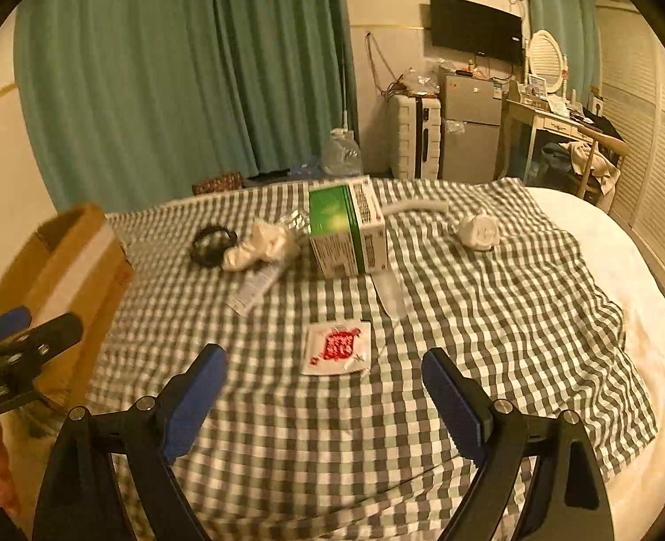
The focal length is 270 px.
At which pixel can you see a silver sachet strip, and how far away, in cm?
[257, 286], 32.2 cm

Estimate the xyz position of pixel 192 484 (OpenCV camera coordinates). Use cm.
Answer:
(-11.9, 18.4, 15.6)

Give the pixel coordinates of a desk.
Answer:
(560, 123)

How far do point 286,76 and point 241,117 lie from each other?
0.46 meters

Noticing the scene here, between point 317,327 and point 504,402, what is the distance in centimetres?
22.2

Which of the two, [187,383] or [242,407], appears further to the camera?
[242,407]

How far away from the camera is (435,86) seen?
125.0cm

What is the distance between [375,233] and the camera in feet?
0.88

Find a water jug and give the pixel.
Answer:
(341, 156)

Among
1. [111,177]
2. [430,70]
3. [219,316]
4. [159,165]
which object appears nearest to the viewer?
[219,316]

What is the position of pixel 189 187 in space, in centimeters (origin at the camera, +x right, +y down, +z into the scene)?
(-80.2, -47.0, 132.7)

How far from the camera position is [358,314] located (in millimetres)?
282

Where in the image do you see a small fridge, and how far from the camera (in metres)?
(471, 127), 1.325 metres

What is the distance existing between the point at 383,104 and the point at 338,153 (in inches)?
25.60

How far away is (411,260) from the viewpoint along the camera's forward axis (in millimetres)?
331

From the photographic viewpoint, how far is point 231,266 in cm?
32.8

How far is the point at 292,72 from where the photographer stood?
1559 mm

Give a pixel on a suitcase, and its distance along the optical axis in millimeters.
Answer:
[416, 136], 1420 millimeters

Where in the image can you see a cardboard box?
(83,268)

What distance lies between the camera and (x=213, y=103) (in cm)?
145.7

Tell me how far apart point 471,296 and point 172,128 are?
150.0 cm

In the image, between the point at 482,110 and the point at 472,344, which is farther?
the point at 482,110

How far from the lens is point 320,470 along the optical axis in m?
0.17
